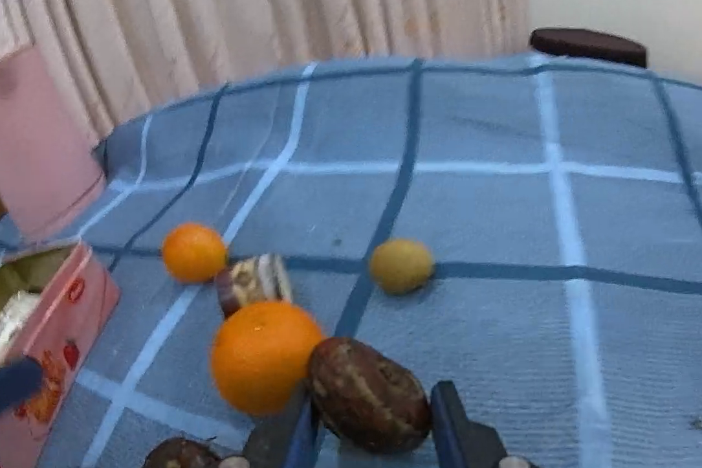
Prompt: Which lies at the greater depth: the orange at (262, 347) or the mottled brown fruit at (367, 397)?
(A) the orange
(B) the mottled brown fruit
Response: (A) the orange

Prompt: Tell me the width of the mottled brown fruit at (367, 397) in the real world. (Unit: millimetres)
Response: 26 mm

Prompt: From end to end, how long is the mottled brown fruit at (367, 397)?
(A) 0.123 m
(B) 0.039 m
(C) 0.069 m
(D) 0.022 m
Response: (B) 0.039 m

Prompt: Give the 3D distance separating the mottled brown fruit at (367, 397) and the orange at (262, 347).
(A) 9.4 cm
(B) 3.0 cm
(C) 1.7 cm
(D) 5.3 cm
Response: (D) 5.3 cm

